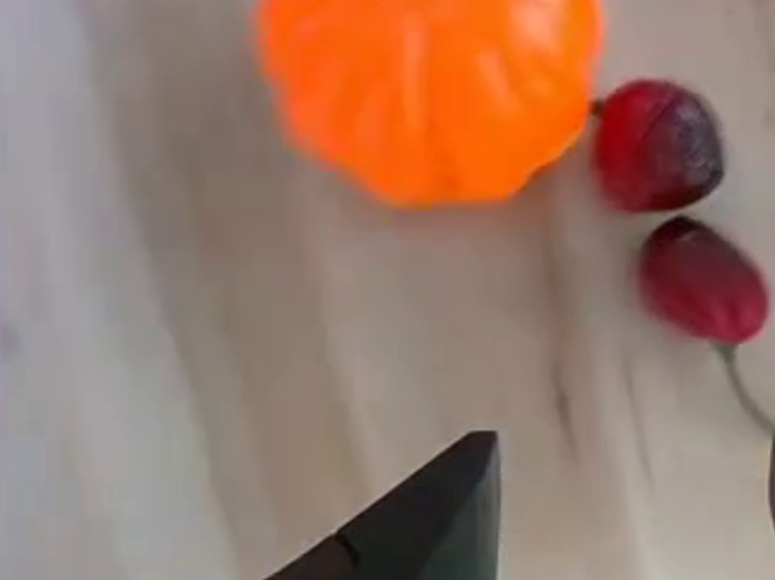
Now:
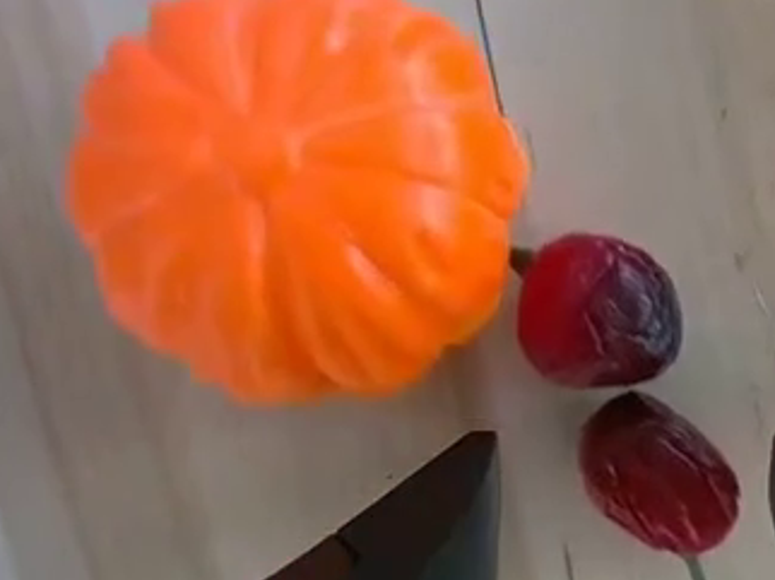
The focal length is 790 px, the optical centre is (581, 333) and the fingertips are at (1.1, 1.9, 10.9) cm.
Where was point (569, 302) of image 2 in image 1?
[636, 130]
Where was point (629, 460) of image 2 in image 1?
[679, 269]
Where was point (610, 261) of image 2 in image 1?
[667, 100]
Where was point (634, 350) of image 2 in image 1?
[686, 173]
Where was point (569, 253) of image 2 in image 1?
[635, 94]
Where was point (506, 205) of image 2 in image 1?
[590, 48]
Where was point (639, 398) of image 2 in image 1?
[686, 220]
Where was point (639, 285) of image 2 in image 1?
[689, 121]
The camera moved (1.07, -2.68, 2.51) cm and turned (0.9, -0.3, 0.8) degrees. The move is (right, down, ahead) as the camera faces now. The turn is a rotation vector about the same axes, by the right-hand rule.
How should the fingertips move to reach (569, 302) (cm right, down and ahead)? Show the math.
Same point in image 1: (636, 130)
Lens distortion: small
With the camera's turn undone = (636, 130) rotated by (-0.9, 0.3, -0.8) degrees = (637, 142)
Parallax in y = 142 − 302 = -160 px
Pixels from centre = 142 − 333 = -191 px
Depth = (focal length × move down − pixels from centre × move ahead) / parallax = (790 × (-2.68) − (-191) × 2.51) / (-160) = (-2117.2 − (-479.41)) / (-160) = -1637.79 / (-160) = 10.2 cm
Right of the camera = (x − centre x) × depth / focal length = (569 − 581) × 10.2 / 790 = -0.2 cm
Down from the camera = (y − centre y) × depth / focal length = (302 − 333) × 10.2 / 790 = -0.4 cm
Offset = (right, down, depth) − fingertips = (-0.2, -0.4, 10.2) − (1.1, 1.9, 10.9) = (-1.3, -2.3, -0.7) cm
Is that point where the fingertips would close? no
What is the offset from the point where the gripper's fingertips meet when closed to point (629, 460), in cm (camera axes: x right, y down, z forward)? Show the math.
Same point in image 1: (679, 269)
Lens distortion: small
With the camera's turn undone = (679, 269) rotated by (-0.9, 0.3, -0.8) degrees = (682, 280)
Parallax in y = 280 − 460 = -180 px
Pixels from centre = 280 − 333 = -53 px
Depth = (focal length × move down − pixels from centre × move ahead) / parallax = (790 × (-2.68) − (-53) × 2.51) / (-180) = (-2117.2 − (-133.03)) / (-180) = -1984.17 / (-180) = 11.0 cm
Right of the camera = (x − centre x) × depth / focal length = (629 − 581) × 11.0 / 790 = 0.7 cm
Down from the camera = (y − centre y) × depth / focal length = (460 − 333) × 11.0 / 790 = 1.8 cm
Offset = (right, down, depth) − fingertips = (0.7, 1.8, 11.0) − (1.1, 1.9, 10.9) = (-0.4, -0.1, 0.1) cm
Is that point where the fingertips would close? yes
